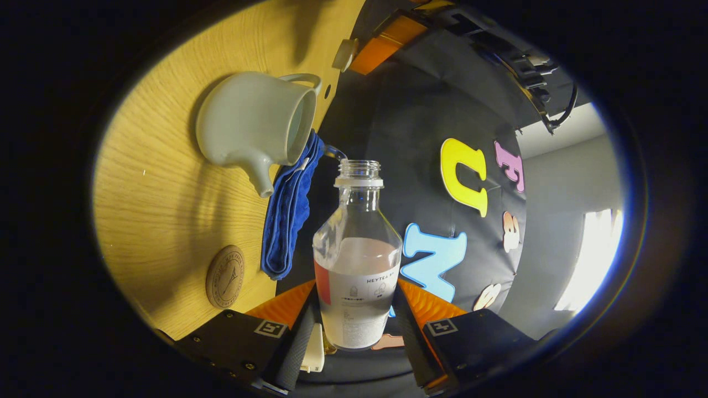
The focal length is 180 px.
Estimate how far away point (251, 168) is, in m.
0.08
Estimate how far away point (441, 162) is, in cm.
58.7
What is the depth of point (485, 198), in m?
0.64
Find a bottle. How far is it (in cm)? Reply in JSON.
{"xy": [357, 245], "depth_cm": 9.4}
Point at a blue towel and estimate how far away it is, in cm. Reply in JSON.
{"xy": [289, 205], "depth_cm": 26.4}
